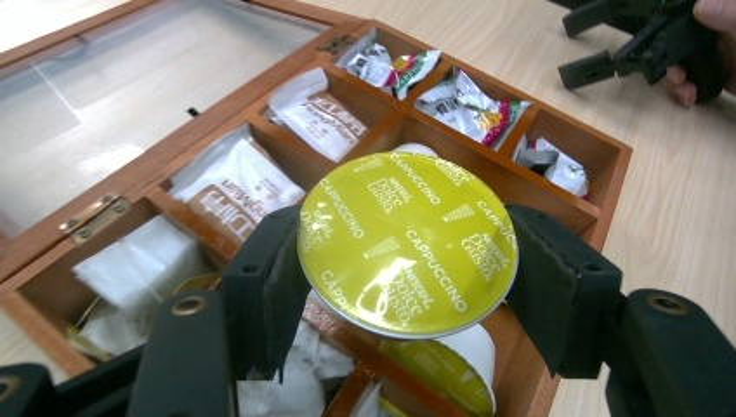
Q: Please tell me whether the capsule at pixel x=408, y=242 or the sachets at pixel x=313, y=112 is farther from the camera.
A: the sachets
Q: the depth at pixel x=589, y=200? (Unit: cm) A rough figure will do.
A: ~22 centimetres
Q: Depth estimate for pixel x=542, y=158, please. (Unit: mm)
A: ~211 millimetres
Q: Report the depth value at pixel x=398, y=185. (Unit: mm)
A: ~100 millimetres
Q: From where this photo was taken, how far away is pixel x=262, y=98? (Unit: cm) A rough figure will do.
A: ~21 centimetres
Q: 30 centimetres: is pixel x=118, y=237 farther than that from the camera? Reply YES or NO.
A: NO
